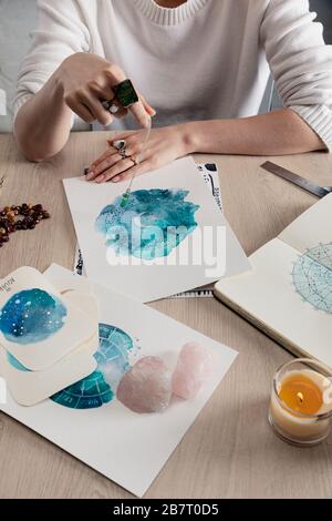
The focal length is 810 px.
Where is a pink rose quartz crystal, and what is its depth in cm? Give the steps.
Pixel: (192, 370)
Opposite edges: (180, 397), (201, 346)
Size in pixels = √((201 - 180)² + (397 - 346)²) = 55 px
Real size ≈ 6.3 cm
Distance = focal length × real size / size in pixels = 810 × 6.3 / 55 = 92.8 cm
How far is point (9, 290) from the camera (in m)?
0.97
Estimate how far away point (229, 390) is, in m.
0.92
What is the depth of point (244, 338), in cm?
96.6
